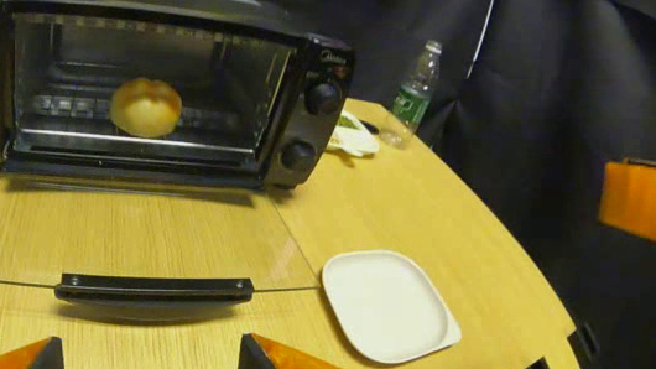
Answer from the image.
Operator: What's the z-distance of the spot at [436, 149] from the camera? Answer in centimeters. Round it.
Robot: About 123 cm
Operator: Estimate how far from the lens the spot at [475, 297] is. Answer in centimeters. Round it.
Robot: About 43 cm
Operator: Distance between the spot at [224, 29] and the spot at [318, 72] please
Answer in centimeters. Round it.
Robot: About 10 cm
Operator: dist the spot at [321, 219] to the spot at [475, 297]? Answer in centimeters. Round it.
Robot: About 22 cm
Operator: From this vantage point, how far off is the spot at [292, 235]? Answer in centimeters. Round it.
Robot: About 39 cm
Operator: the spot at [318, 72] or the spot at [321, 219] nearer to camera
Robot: The spot at [318, 72]
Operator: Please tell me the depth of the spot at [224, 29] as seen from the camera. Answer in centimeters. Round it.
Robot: About 30 cm
